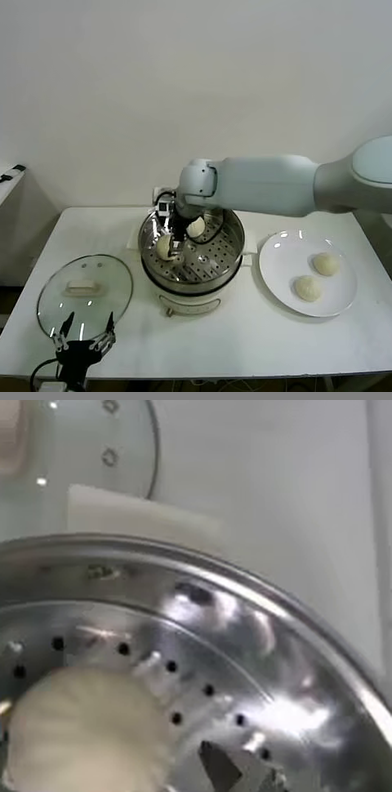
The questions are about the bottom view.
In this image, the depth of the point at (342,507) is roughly 22 in.
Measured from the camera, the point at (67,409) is 18 in away.
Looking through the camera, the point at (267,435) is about 22 in away.
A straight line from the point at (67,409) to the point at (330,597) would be 12 in long.
